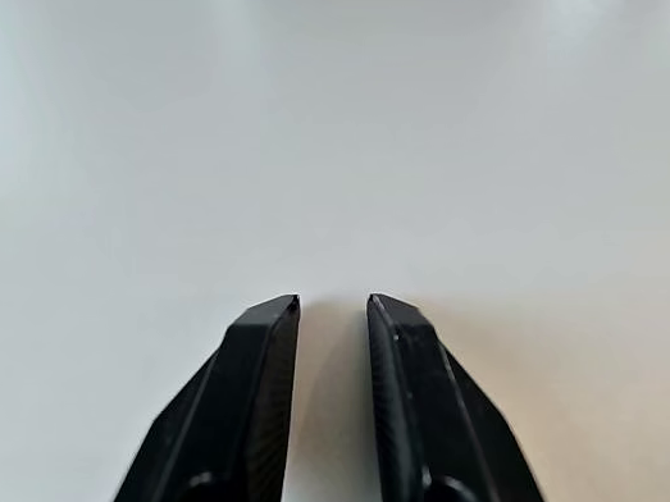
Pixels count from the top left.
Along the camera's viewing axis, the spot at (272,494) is 6.4 centimeters out.
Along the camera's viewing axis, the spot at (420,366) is 6.4 centimeters out.
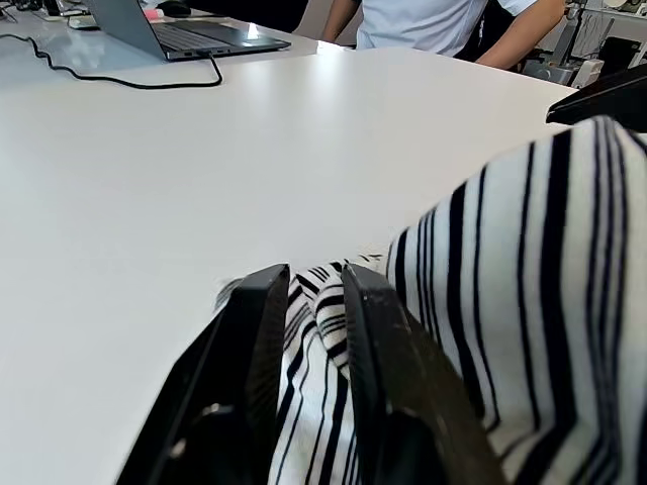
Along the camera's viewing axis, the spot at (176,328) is 14.0 centimeters out.
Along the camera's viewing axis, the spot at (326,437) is 10.4 centimeters out.
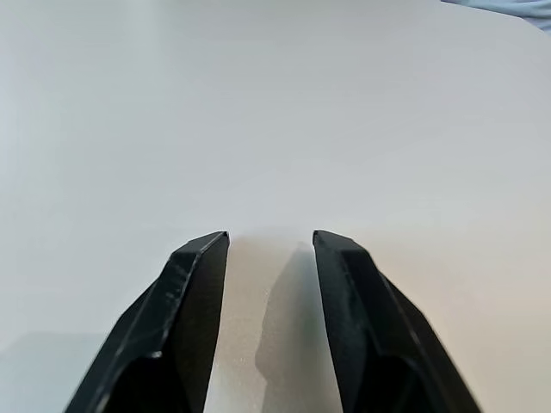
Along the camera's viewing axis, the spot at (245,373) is 8.3 centimeters out.
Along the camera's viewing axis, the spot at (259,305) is 9.5 centimeters out.
